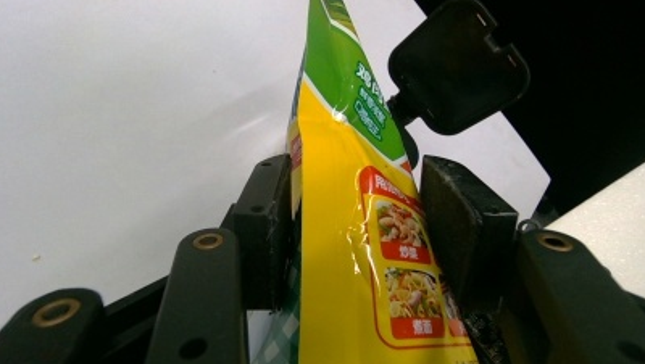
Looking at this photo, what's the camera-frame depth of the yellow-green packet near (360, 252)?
0.079m

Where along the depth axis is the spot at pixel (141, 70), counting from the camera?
0.259m

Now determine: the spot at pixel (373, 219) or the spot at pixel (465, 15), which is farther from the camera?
the spot at pixel (465, 15)

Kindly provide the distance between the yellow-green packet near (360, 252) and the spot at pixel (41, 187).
0.221m

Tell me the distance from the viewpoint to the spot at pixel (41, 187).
0.210m

